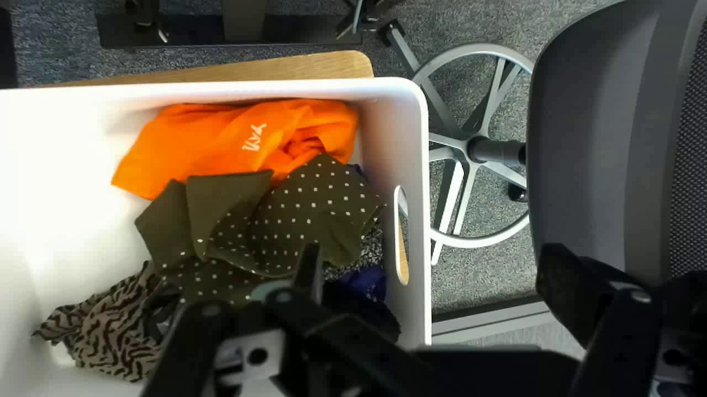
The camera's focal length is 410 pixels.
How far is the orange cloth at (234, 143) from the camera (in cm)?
39.2
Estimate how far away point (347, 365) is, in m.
0.08
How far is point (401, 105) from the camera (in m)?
0.35
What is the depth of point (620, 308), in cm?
10.6
